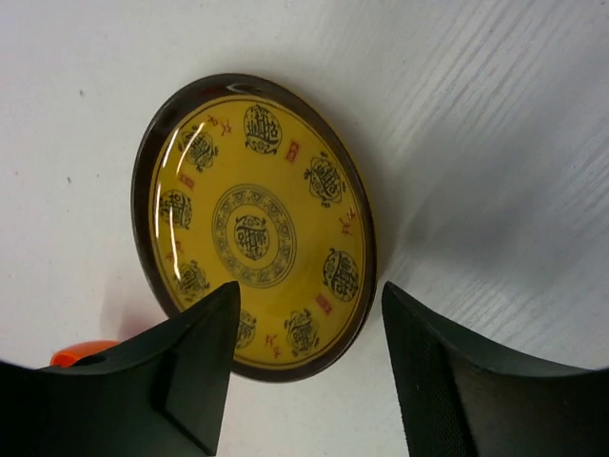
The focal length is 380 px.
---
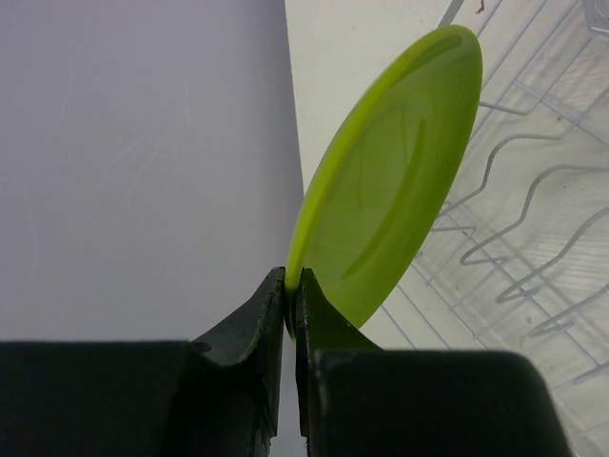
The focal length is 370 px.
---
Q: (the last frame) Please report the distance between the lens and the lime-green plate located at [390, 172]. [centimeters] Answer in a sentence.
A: The camera is 19.0 centimetres from the lime-green plate located at [390, 172].
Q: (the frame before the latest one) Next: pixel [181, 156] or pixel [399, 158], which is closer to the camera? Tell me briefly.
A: Pixel [399, 158], it seems.
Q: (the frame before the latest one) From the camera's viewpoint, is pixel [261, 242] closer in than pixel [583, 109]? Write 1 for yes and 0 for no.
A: 0
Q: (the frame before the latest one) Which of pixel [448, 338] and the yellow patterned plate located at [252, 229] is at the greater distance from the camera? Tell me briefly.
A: Probably the yellow patterned plate located at [252, 229].
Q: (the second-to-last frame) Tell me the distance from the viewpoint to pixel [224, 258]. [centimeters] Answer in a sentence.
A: I'd say 20.5 centimetres.
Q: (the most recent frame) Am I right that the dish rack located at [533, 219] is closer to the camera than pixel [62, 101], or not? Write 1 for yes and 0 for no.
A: 1
